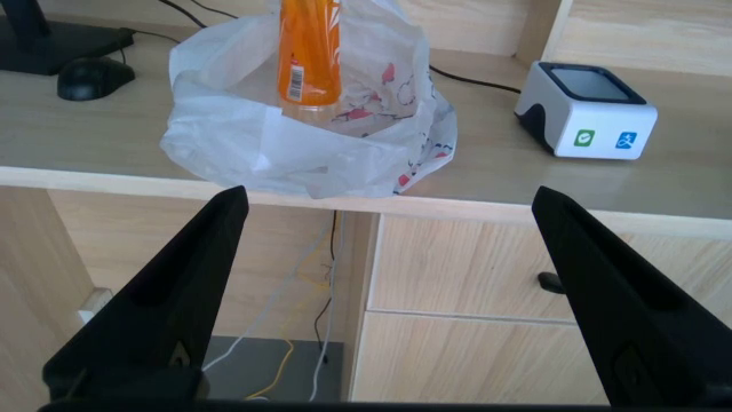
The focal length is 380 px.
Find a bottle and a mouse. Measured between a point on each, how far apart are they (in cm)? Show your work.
Bottle: pixel (309, 72), depth: about 37.3 cm
Mouse: pixel (93, 76), depth: about 40.3 cm
Offset across the image: about 24.1 cm
Depth offset = 40.3 - 37.3 = 3.0 cm
Distance = sqrt(offset across the image^2 + depth offset^2) = sqrt(24.1^2 + 3.0^2) = 24.3 cm
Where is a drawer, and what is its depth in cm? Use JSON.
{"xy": [432, 359], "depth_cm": 44.4}
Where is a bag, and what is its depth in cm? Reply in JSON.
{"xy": [227, 55], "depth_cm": 32.9}
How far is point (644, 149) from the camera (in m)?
0.421
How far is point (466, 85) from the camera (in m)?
0.547
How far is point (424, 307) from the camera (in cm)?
39.3
